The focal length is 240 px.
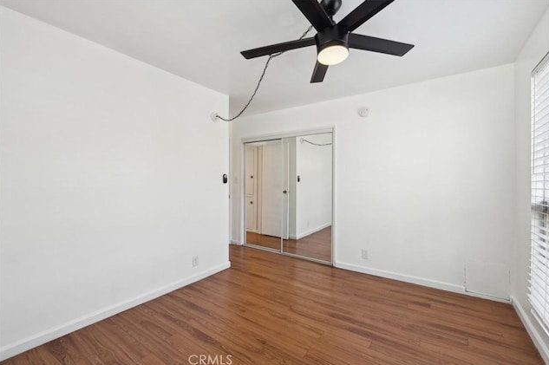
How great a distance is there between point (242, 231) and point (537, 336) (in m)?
3.75

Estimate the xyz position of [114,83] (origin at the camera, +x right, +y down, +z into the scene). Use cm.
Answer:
(-149, -92, 224)

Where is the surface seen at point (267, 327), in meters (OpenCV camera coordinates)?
(-0.06, 1.24, 2.05)

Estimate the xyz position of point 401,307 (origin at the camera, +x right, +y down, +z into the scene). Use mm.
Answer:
(1256, 1238, 2382)

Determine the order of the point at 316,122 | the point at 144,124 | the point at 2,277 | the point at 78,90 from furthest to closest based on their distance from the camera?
the point at 316,122 > the point at 144,124 > the point at 78,90 > the point at 2,277

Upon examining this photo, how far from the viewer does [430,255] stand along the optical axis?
111 inches

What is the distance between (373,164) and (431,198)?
0.78 m

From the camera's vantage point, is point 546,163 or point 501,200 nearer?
point 546,163

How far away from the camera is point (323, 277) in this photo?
3090 millimetres

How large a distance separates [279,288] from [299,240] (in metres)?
1.59

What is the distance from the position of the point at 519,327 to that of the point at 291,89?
3259 millimetres

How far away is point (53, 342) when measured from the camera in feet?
6.12

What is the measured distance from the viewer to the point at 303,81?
112 inches

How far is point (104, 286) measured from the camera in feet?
7.13

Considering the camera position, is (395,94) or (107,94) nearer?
(107,94)

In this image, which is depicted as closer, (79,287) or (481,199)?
(79,287)

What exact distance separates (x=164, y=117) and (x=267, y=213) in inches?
104

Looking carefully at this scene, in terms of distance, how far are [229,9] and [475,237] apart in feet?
10.5

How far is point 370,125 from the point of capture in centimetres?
320

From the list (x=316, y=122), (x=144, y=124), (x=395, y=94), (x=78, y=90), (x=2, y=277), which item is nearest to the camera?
(x=2, y=277)

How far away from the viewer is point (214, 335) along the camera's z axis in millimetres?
1959

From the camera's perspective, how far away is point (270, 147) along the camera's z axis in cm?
441

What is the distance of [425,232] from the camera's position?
2.85 metres
